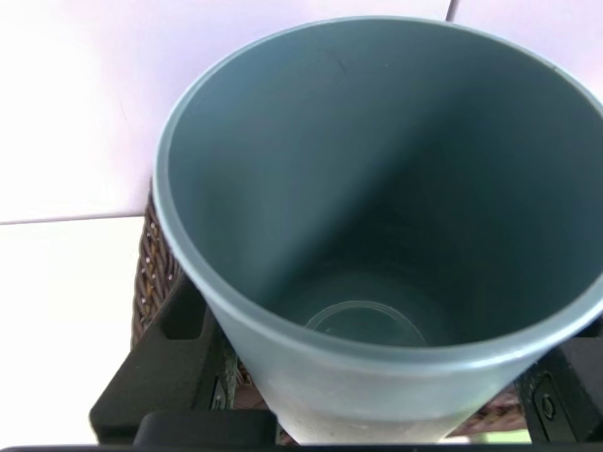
1. Compute the depth of the surface at (166,98) in camera coordinates.
(A) 26.6 cm
(B) 50.2 cm
(A)
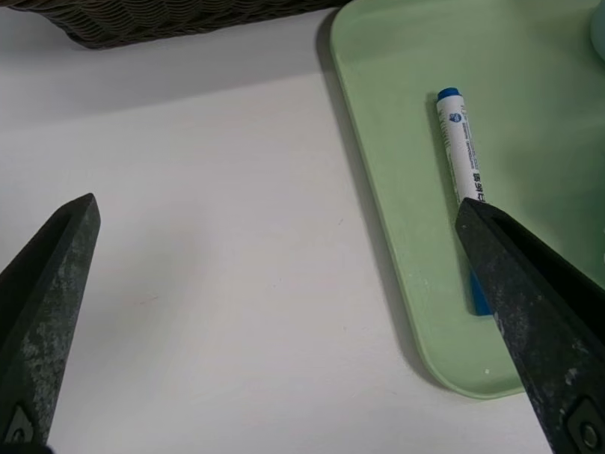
2. Compute the depth of the surface at (445,401) in camera coordinates.
(A) 28.7 cm
(B) 6.1 cm
(C) 13.3 cm
(D) 62.2 cm
(A)
